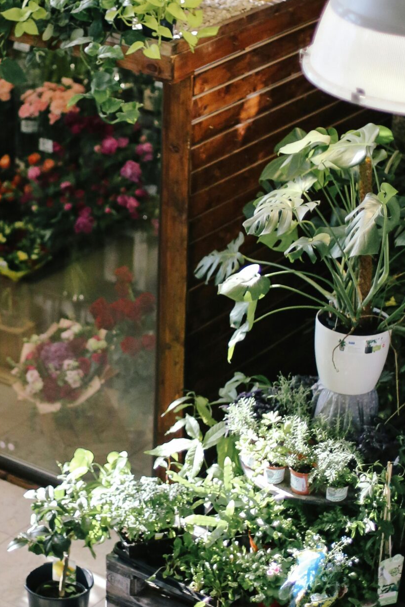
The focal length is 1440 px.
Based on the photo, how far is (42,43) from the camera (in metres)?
5.14

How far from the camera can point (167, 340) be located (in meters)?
5.30

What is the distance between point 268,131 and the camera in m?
5.42

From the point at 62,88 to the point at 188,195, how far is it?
754mm

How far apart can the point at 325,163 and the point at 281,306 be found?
1.39 m

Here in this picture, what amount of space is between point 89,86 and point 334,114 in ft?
3.49

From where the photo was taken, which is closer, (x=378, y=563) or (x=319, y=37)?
(x=319, y=37)

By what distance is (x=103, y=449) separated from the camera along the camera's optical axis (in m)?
5.83

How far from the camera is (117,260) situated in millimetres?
5484

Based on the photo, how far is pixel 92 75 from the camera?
4.99 metres

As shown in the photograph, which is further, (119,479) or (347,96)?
(119,479)

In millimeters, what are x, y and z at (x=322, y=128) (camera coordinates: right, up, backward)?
(440, 643, -5312)

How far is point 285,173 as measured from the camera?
455 centimetres

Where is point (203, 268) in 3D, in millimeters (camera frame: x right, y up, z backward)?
(3, 117, -4861)

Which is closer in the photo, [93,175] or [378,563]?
[378,563]

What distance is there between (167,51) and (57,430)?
1863 mm

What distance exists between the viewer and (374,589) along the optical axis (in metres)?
4.57

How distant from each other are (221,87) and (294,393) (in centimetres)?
110

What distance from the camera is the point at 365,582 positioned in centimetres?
454

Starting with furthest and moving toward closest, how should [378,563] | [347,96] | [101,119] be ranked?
[101,119]
[378,563]
[347,96]

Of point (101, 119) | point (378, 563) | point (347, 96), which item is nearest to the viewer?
point (347, 96)

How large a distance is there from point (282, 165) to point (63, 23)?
906 mm

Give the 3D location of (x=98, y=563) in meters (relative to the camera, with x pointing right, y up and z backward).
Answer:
(-0.41, -1.02, -5.69)
